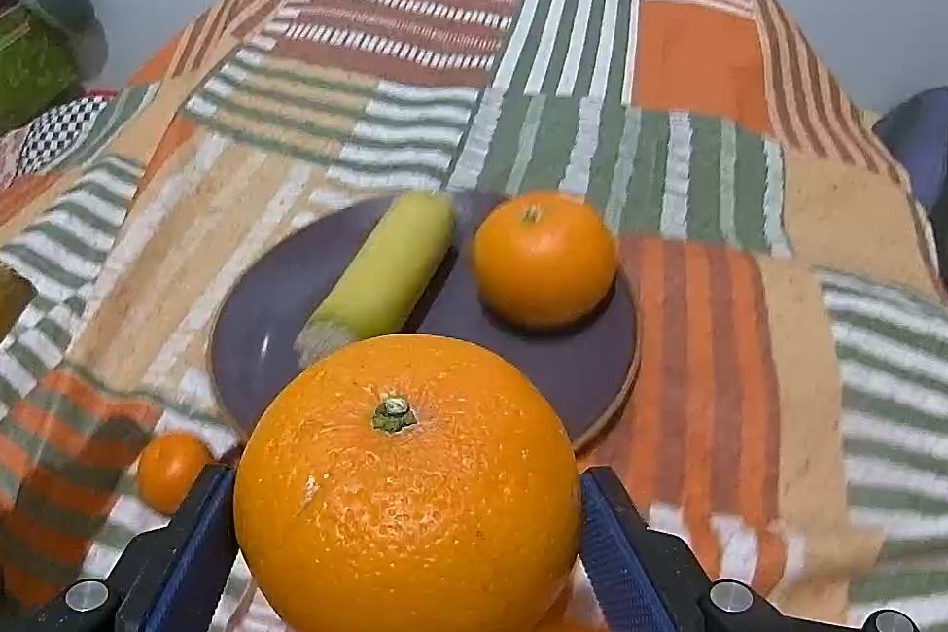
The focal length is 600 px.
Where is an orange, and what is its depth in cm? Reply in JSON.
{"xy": [407, 481], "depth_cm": 9.1}
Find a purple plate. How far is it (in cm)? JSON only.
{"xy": [585, 367], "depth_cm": 23.9}
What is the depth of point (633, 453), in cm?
21.2
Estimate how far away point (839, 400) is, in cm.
21.4
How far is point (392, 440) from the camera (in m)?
0.10
